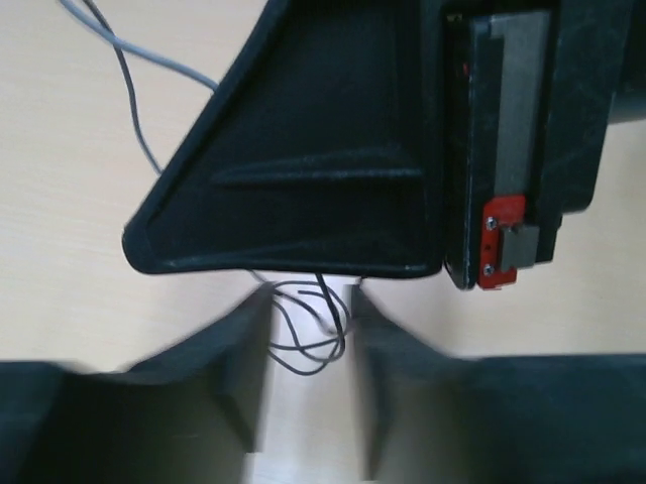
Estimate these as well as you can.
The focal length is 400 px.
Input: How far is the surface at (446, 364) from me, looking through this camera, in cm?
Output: Roughly 7 cm
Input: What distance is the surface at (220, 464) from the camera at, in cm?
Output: Roughly 8 cm
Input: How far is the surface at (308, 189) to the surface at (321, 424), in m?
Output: Roughly 0.20 m
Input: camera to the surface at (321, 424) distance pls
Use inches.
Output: Roughly 10 in
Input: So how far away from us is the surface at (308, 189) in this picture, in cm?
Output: Roughly 9 cm
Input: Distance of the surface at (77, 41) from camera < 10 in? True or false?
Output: False
